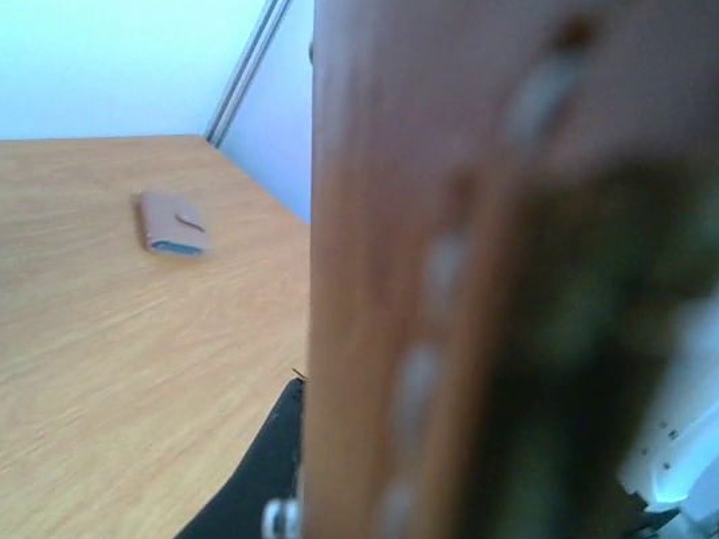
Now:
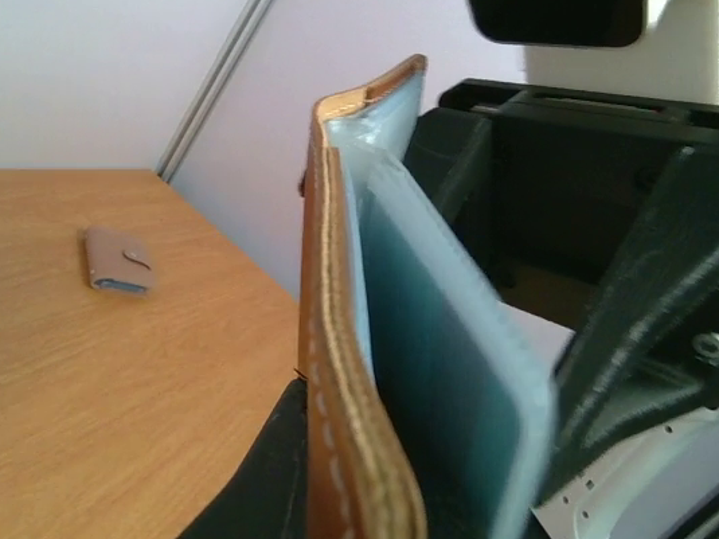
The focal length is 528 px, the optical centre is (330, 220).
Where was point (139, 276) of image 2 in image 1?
[193, 238]
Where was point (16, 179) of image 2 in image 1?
[72, 147]
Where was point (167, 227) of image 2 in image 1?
[218, 191]
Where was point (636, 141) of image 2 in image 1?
moved
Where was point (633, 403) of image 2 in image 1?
moved
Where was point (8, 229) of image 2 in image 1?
[68, 195]
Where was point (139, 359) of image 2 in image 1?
[197, 318]
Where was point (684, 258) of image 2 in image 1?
moved
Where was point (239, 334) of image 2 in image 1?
[294, 293]
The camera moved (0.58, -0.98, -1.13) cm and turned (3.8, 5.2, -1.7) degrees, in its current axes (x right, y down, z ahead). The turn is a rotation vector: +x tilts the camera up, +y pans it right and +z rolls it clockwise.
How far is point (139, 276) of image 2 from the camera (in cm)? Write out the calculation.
Match in image 1: (193, 238)
Lens distortion: small
With the camera's turn undone = (193, 238) rotated by (-3.8, -5.2, 1.7) degrees = (139, 269)
Parallax in y = 269 - 276 = -7 px, too small to triangulate
Estimated depth: about 65.2 cm
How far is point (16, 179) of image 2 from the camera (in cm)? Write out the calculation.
Match in image 1: (72, 147)
Lens distortion: small
With the camera's turn undone = (72, 147) rotated by (-3.8, -5.2, 1.7) degrees = (14, 171)
Parallax in y = 171 - 179 = -8 px, too small to triangulate
Estimated depth: about 70.3 cm
